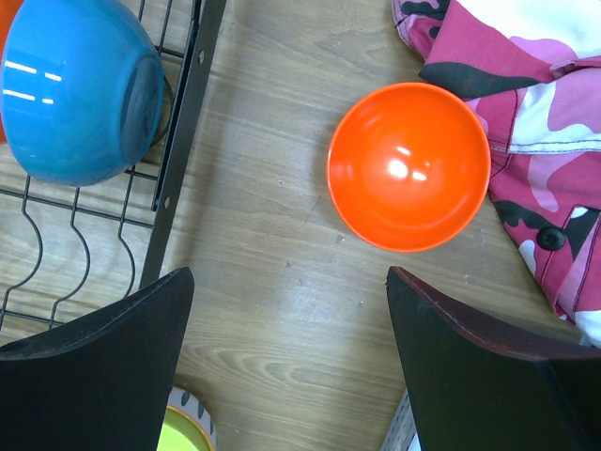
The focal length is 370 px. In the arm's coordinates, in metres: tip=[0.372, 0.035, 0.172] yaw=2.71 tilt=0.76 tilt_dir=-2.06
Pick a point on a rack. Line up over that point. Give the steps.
Rack: at (161, 174)
Going straight down, the gripper lands at: (285, 230)
Gap right in the image ≈ -0.078 m
Gap up in the image ≈ 0.045 m
Image right, in the arm's axes = (cos(yaw), sin(yaw)) = (cos(2.71), sin(2.71)) = (-0.908, 0.418)
Image up, in the arm's axes = (-sin(yaw), cos(yaw)) = (-0.418, -0.908)
Move = gap right · image right + gap up · image up = -0.078 · (-0.908, 0.418) + 0.045 · (-0.418, -0.908) = (0.052, -0.073) m
Goal = tip + move = (0.372, 0.035) + (0.052, -0.073) = (0.424, -0.038) m
Length of the move = √(0.052² + (-0.073)²) = 0.090 m
Already lined up (within 0.02 m)? 0.090 ≥ 0.02, so no
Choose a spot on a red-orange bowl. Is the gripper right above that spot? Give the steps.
Red-orange bowl: at (408, 168)
Going straight down, the gripper lands at: (285, 230)
Gap right in the image ≈ 0.091 m
Gap up in the image ≈ 0.049 m
Image right, in the arm's axes = (cos(yaw), sin(yaw)) = (cos(2.71), sin(2.71)) = (-0.908, 0.418)
Image up, in the arm's axes = (-sin(yaw), cos(yaw)) = (-0.418, -0.908)
Move = gap right · image right + gap up · image up = 0.091 · (-0.908, 0.418) + 0.049 · (-0.418, -0.908) = (-0.103, -0.006) m
Goal = tip + move = (0.372, 0.035) + (-0.103, -0.006) = (0.269, 0.029) m
Length of the move = √((-0.103)² + (-0.006)²) = 0.103 m
Lined up (within 0.02 m)? 0.103 ≥ 0.02, so no
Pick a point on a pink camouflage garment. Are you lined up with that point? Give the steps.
Pink camouflage garment: at (520, 60)
Going straight down, the gripper lands at: (285, 230)
Gap right in the image ≈ 0.158 m
Gap up in the image ≈ 0.118 m
Image right, in the arm's axes = (cos(yaw), sin(yaw)) = (cos(2.71), sin(2.71)) = (-0.908, 0.418)
Image up, in the arm's axes = (-sin(yaw), cos(yaw)) = (-0.418, -0.908)
Move = gap right · image right + gap up · image up = 0.158 · (-0.908, 0.418) + 0.118 · (-0.418, -0.908) = (-0.193, -0.041) m
Goal = tip + move = (0.372, 0.035) + (-0.193, -0.041) = (0.179, -0.006) m
Length of the move = √((-0.193)² + (-0.041)²) = 0.197 m
Lined up (within 0.02 m)? 0.197 ≥ 0.02, so no
